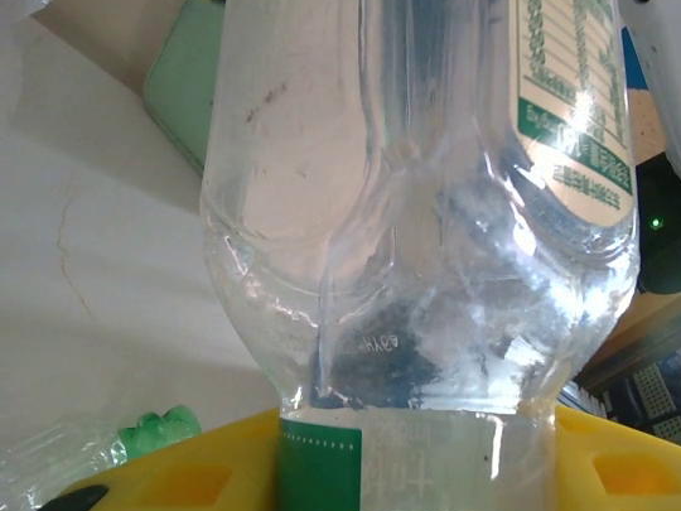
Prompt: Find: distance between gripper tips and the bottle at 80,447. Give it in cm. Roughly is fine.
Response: 34 centimetres

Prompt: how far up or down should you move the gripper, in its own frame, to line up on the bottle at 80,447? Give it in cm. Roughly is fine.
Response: 19 centimetres down

